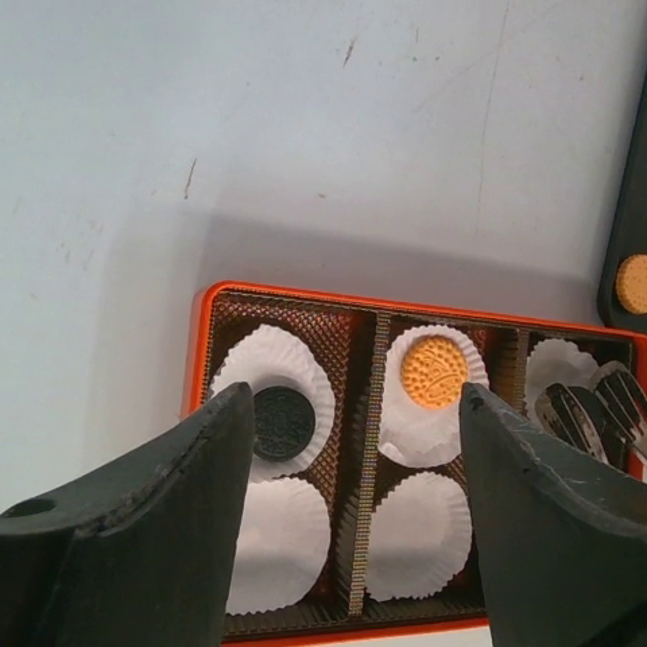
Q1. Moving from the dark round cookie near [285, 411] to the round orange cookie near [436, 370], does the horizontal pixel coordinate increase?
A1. Yes

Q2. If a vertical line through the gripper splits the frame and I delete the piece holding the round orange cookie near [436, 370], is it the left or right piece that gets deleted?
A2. Right

